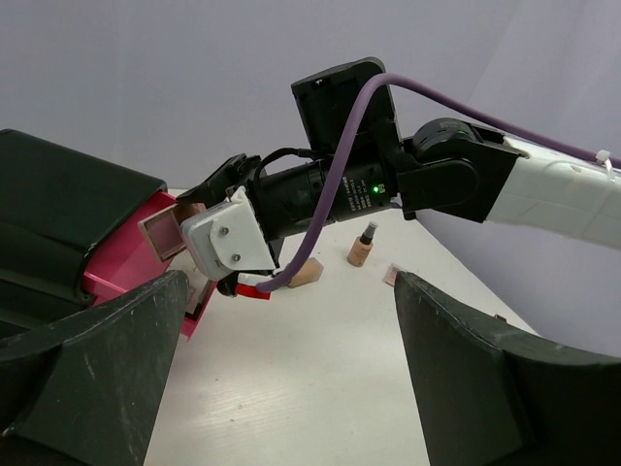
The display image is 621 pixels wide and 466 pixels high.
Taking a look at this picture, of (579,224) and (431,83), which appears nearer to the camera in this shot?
(579,224)

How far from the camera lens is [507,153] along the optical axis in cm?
27.1

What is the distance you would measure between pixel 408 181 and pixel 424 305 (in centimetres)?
18.5

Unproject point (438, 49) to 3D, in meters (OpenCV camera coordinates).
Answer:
(0.302, -0.419, 0.843)

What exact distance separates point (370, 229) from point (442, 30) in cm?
47.5

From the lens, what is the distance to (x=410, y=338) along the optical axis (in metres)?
0.128

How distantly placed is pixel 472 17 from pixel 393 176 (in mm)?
755

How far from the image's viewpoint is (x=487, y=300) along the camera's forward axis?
0.828 meters

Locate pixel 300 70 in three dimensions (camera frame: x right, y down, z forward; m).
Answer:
(-0.005, -0.327, 0.745)

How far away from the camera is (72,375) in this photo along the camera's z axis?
79 millimetres

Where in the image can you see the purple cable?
(325, 194)

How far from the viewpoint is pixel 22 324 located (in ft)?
1.195

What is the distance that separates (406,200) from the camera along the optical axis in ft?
0.950

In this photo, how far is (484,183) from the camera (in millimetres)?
284

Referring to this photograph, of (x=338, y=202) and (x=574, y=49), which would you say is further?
(x=574, y=49)

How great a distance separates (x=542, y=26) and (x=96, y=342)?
1056mm

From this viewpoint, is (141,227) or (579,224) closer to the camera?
(579,224)

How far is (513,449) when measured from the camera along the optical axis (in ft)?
0.225
